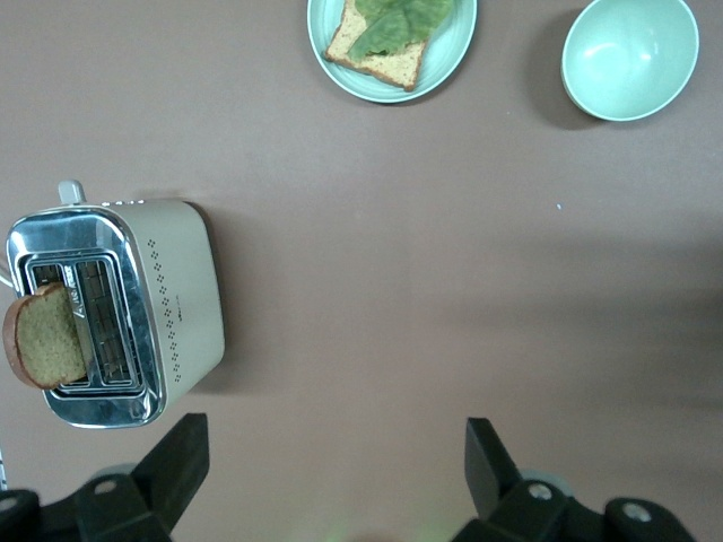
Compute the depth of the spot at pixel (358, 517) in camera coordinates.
684 millimetres

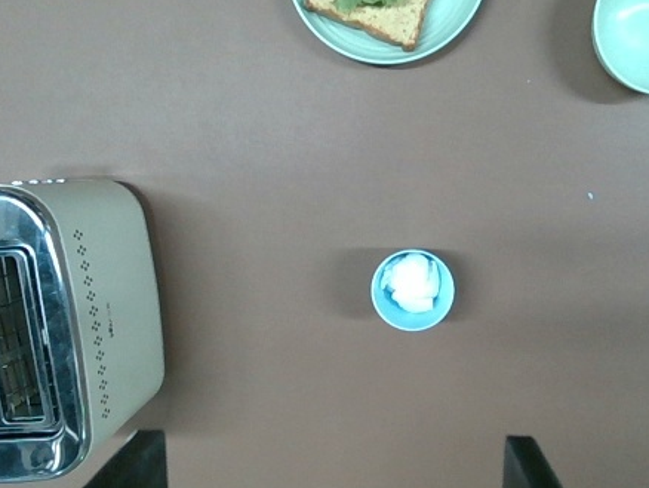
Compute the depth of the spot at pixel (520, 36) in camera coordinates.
562 millimetres

